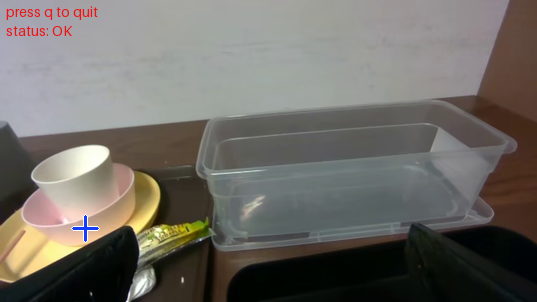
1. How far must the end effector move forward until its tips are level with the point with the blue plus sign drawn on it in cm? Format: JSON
{"estimate_cm": 15.4}
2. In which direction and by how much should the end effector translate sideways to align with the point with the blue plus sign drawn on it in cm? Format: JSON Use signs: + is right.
{"right_cm": -19.3}
